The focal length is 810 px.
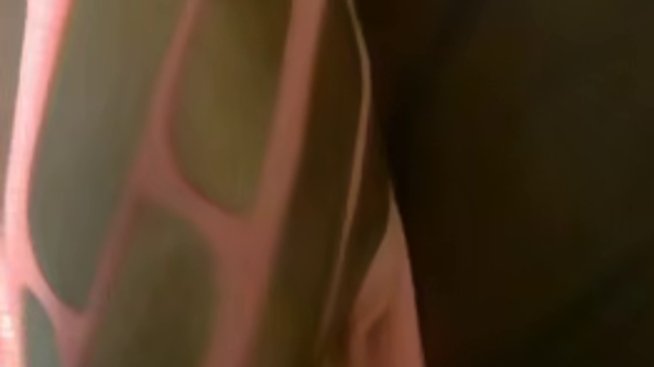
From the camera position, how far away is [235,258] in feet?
0.244

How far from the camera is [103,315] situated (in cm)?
7.2

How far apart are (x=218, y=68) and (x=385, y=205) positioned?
2.5 cm

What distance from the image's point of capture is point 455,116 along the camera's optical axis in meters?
0.088

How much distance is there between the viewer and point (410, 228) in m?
0.091

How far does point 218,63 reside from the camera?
7.4cm

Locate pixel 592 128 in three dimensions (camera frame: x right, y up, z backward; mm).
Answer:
(24, 5, -82)

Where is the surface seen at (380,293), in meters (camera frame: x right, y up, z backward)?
(0.005, -0.012, -0.088)

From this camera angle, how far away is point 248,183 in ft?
0.246

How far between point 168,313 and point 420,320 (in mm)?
31

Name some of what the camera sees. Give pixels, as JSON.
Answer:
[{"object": "pink garment", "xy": [63, 116]}]

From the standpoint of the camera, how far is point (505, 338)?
87 millimetres

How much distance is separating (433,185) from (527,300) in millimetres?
15

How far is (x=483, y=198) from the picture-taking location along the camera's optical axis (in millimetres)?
87
